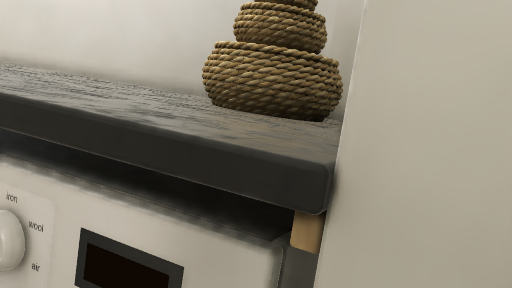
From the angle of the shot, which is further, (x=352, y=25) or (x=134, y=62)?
(x=134, y=62)

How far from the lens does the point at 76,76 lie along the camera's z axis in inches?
41.51

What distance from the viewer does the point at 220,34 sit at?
100.8 centimetres

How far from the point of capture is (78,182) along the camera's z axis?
36.9cm

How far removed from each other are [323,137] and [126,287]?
21.6 cm

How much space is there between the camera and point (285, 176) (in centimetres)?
25.5

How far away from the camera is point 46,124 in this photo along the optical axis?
34.5 centimetres

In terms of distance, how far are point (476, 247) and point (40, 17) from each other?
133.8 cm

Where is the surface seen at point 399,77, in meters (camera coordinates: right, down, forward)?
(0.074, -0.034, 0.235)

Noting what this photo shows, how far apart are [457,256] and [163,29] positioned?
3.185 feet

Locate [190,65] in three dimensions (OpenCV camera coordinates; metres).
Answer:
(-0.152, -0.182, 1.048)

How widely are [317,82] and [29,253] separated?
0.421m

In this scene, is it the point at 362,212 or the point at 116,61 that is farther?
the point at 116,61

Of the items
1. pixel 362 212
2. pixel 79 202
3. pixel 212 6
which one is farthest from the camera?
pixel 212 6

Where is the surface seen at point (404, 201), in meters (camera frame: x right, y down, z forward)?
(0.077, 0.030, 0.236)

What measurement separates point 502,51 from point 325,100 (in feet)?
1.461

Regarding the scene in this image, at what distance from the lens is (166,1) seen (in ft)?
3.521

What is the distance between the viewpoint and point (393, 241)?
23.9cm

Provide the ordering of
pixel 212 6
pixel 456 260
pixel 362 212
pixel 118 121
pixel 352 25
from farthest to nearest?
pixel 212 6 > pixel 352 25 > pixel 118 121 > pixel 362 212 > pixel 456 260

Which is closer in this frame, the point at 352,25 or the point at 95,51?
the point at 352,25

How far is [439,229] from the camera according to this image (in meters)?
0.228

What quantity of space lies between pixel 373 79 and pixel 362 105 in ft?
0.049

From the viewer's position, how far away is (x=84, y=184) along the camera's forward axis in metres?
0.365
